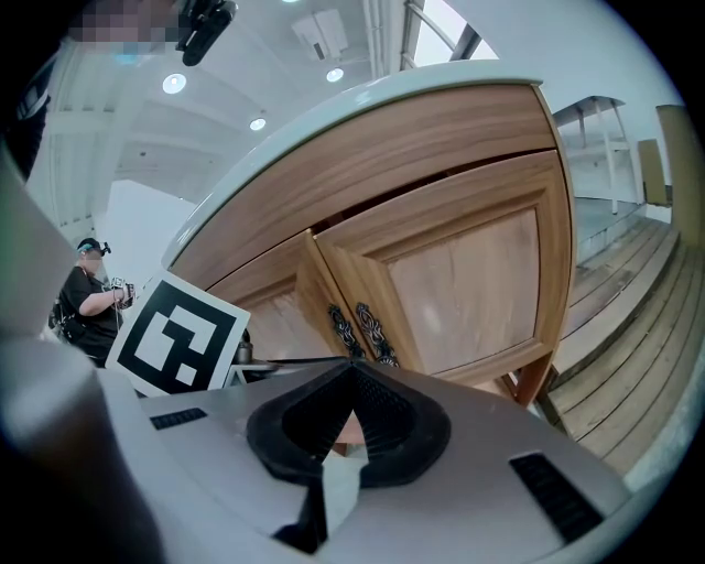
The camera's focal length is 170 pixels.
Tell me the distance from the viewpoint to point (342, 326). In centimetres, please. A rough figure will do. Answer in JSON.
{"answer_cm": 18}
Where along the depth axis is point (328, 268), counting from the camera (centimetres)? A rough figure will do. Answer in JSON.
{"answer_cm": 16}
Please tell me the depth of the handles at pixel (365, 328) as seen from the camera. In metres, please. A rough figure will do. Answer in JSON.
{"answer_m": 0.17}
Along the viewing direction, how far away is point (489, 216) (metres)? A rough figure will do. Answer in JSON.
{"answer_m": 0.12}
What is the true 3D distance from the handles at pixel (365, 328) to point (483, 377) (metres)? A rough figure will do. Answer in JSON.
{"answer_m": 0.21}
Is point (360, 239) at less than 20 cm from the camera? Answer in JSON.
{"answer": true}
